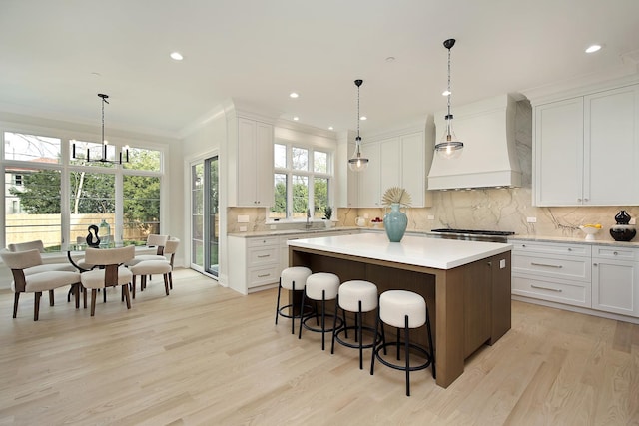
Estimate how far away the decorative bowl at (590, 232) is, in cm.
370.7
